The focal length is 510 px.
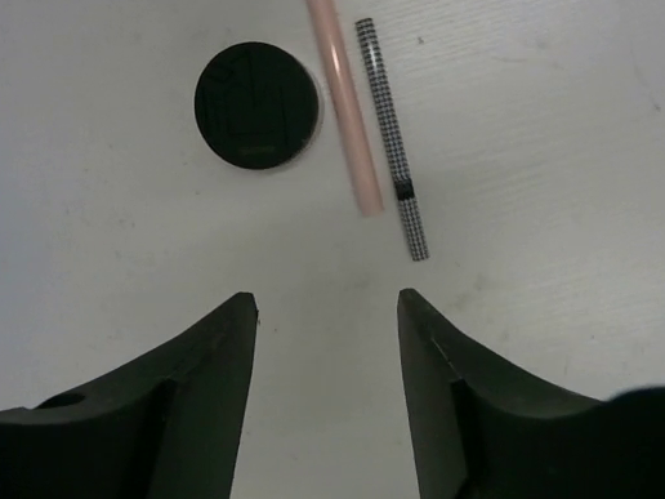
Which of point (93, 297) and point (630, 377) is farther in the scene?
point (93, 297)

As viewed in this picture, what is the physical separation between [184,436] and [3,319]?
1.001 ft

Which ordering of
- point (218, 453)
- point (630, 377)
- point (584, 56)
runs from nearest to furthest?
point (218, 453) < point (584, 56) < point (630, 377)

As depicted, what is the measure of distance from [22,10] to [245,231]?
172mm

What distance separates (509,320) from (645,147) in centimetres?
11.6

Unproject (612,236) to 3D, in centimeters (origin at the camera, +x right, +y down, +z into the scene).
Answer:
(15.1, -0.7, 26.9)

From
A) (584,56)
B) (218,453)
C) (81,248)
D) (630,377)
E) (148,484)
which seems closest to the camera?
(148,484)

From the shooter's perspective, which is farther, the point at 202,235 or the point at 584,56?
the point at 202,235

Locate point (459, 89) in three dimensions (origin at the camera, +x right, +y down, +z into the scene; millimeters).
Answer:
(66, -83, 260)

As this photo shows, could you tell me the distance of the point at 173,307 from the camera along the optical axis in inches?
12.24

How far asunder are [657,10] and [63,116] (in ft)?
1.048

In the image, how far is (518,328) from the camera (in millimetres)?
288

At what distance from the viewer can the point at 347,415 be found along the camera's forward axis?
1.033 feet

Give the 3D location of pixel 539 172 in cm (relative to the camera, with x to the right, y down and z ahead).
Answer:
(11.0, -4.1, 26.6)

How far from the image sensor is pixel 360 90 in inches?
10.48

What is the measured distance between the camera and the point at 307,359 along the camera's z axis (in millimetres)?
309

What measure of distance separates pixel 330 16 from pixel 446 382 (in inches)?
8.79

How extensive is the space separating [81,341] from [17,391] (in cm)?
6.3

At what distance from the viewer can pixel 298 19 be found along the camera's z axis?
0.261 m

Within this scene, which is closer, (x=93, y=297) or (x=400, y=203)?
(x=400, y=203)

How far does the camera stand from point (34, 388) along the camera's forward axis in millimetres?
337

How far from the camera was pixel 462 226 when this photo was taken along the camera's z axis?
0.911 ft

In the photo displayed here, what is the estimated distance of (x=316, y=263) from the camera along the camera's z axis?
0.962 ft
